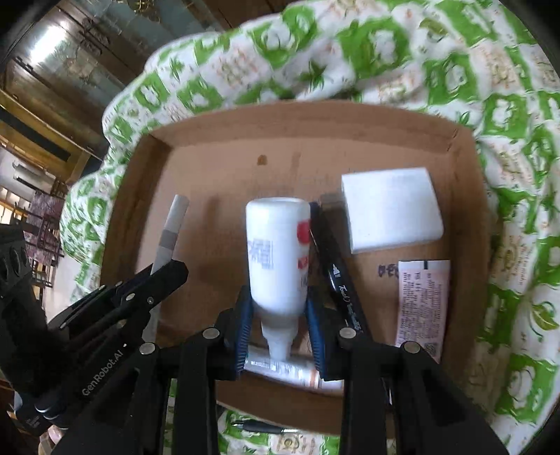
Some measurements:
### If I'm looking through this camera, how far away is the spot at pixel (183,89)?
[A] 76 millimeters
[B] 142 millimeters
B

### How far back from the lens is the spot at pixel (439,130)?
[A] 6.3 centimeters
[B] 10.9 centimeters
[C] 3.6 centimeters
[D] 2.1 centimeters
B

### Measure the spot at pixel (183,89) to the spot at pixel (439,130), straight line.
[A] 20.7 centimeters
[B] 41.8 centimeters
A

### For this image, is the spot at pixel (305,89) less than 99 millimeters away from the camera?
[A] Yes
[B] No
B

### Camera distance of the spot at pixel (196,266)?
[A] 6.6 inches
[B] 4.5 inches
A

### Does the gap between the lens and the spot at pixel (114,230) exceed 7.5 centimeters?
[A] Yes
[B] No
A

